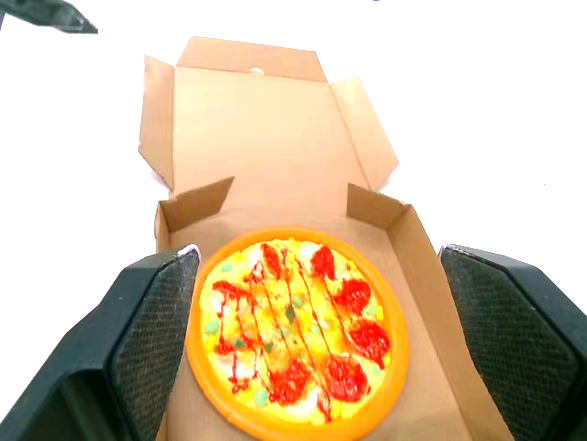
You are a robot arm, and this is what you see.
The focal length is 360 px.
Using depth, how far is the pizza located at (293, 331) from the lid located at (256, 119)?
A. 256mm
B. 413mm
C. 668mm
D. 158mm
A.

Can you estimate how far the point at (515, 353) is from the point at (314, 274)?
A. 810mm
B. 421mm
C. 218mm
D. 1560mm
C.

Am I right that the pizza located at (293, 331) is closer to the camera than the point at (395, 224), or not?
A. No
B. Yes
B.

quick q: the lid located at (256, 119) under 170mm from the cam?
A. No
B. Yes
A.

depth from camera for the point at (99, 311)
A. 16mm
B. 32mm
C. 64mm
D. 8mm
C.

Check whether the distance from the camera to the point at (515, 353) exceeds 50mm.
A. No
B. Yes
B.

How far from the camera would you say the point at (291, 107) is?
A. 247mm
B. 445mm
B.

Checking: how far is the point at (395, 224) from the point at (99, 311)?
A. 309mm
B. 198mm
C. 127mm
A.

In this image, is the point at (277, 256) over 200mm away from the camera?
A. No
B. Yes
B.

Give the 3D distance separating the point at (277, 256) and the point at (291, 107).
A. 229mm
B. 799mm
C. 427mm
A.

